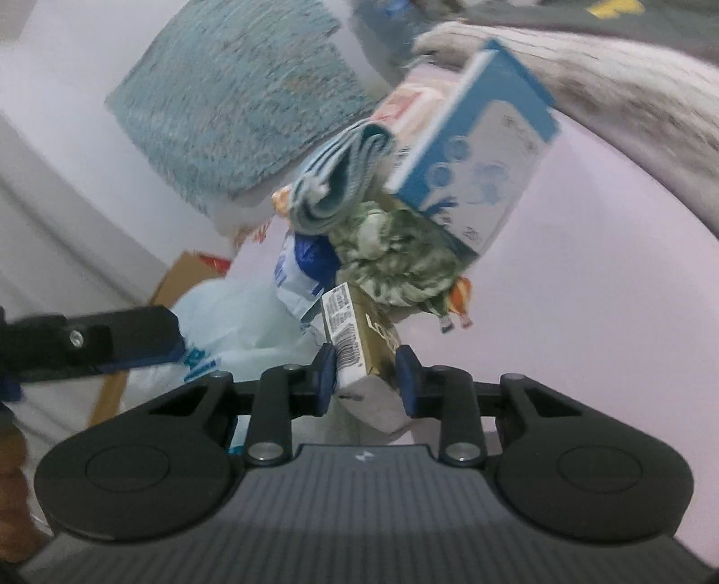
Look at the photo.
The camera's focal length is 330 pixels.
Question: The surface at (x=526, y=91) and the pink mat located at (x=584, y=315): which is further from the camera?
[A] the pink mat located at (x=584, y=315) [B] the surface at (x=526, y=91)
Answer: B

Question: For the surface at (x=180, y=510) and the surface at (x=499, y=196), which is farther from the camera?
[A] the surface at (x=499, y=196) [B] the surface at (x=180, y=510)
Answer: A

Question: How far is the surface at (x=499, y=196) away from the pink mat located at (x=584, y=315)?
[A] 10cm [B] 3cm [C] 6cm
Answer: A

Question: Depth-wise, how much farther is the surface at (x=125, y=223) than the small olive carton located at (x=360, y=355)?
[A] 133cm [B] 83cm
Answer: A

Question: If you measured straight from the small olive carton located at (x=360, y=355) to the surface at (x=378, y=11) with a ruler, what would you get?
[A] 157cm [B] 78cm
Answer: A

